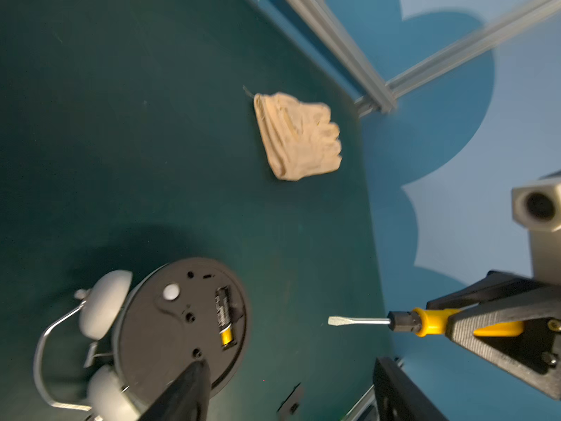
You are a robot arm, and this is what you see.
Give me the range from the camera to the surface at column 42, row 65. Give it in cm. 20.6 cm
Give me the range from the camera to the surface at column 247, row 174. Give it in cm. 33.9 cm
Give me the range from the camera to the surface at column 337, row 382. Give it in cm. 40.5 cm
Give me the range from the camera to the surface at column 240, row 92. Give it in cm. 35.7 cm
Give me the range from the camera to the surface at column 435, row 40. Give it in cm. 50.7 cm
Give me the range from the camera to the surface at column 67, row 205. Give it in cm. 19.8 cm
